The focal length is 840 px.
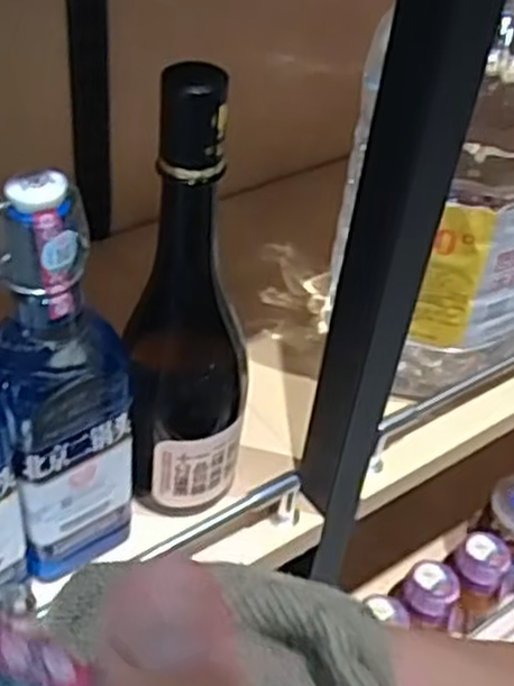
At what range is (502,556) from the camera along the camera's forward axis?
3.352ft

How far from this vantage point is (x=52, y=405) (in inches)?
15.68

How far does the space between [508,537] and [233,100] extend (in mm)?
627

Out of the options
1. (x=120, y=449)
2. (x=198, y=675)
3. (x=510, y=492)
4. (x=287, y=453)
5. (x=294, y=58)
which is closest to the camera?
(x=198, y=675)

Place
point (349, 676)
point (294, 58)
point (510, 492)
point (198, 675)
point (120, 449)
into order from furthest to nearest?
1. point (510, 492)
2. point (294, 58)
3. point (120, 449)
4. point (349, 676)
5. point (198, 675)

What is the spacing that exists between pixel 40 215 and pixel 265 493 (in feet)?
0.76

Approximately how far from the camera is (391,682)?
194 millimetres

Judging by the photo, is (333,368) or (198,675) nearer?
(198,675)

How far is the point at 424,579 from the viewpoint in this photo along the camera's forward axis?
990 mm

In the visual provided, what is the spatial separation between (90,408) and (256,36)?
44.8 centimetres

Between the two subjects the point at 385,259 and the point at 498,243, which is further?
the point at 385,259

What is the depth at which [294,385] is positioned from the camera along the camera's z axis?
2.036 feet

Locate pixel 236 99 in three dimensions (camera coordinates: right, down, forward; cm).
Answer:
(-1.9, -22.6, 77.1)

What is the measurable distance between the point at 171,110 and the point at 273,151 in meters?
0.47

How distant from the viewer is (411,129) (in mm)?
511

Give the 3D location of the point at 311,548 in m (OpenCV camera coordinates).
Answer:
(0.034, 0.130, 0.549)

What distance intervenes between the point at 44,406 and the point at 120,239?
1.159 feet

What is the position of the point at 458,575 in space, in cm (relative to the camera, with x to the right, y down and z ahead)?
(23.1, 26.8, 102.0)

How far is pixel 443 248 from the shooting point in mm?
521

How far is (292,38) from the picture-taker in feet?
2.44

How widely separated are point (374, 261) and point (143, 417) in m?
0.19

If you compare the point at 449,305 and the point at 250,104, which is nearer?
the point at 449,305

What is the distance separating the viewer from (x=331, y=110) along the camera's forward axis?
817 mm
